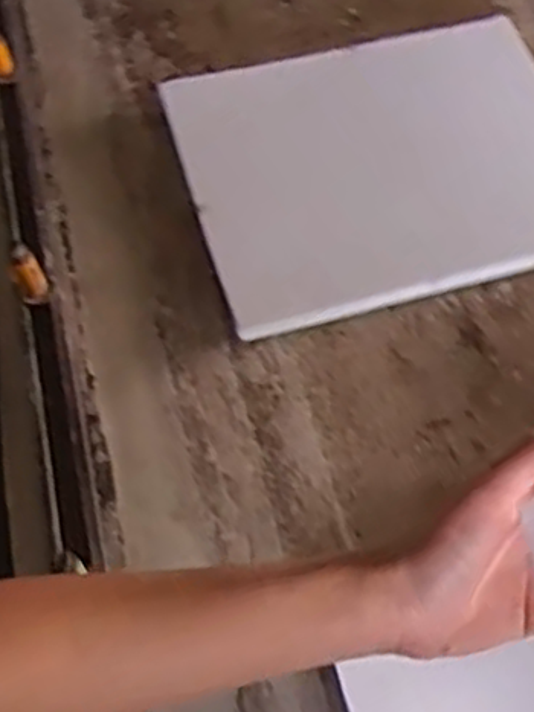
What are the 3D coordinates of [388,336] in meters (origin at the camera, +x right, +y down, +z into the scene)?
(0.075, -0.013, 0.589)

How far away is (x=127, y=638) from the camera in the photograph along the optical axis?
38.5 centimetres

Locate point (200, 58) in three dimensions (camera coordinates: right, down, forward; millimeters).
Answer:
(-50, -225, 705)

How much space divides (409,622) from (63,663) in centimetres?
13.7

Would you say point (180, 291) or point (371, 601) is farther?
point (180, 291)

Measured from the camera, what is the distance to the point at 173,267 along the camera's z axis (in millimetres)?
622

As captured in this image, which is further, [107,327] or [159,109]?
[159,109]

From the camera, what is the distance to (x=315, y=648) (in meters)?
0.395

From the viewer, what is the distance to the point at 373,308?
0.596 meters

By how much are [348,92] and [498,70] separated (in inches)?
4.17

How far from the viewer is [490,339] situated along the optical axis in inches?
23.08

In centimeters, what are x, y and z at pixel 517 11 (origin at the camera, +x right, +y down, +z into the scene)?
(19.7, -27.0, 72.1)

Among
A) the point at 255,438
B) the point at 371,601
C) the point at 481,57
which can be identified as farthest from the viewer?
the point at 481,57

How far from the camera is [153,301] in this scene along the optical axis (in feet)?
2.004

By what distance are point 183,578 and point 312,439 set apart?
17.6 centimetres

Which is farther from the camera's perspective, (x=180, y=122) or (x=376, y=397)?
(x=180, y=122)

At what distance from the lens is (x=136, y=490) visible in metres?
0.551

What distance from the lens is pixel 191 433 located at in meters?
0.564

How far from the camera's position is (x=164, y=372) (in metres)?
0.584

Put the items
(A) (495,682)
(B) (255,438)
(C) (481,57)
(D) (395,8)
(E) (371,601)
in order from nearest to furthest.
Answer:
(E) (371,601) → (A) (495,682) → (B) (255,438) → (C) (481,57) → (D) (395,8)

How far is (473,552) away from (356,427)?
19.1 cm

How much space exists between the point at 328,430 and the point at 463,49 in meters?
0.300

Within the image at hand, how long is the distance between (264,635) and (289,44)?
0.472 metres
